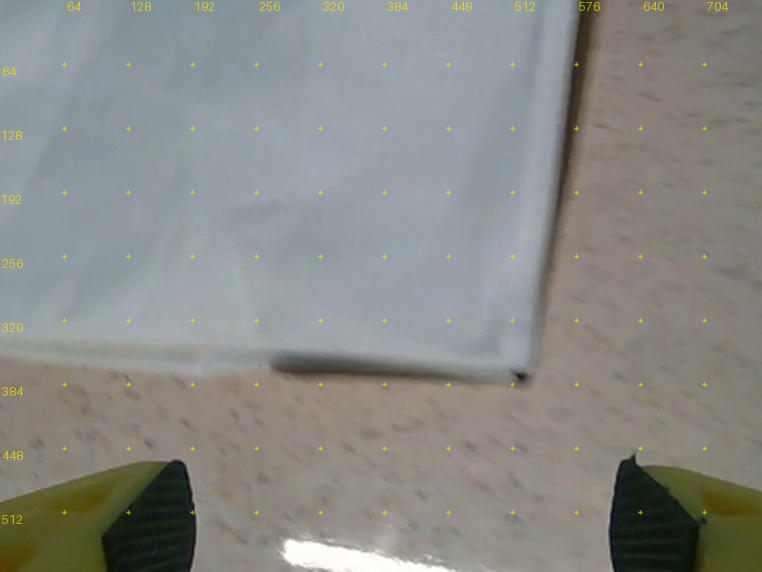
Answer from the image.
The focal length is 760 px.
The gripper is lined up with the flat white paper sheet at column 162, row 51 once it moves 5.1 cm to the left and 3.3 cm up.
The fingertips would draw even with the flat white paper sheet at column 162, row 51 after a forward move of 8.8 cm.
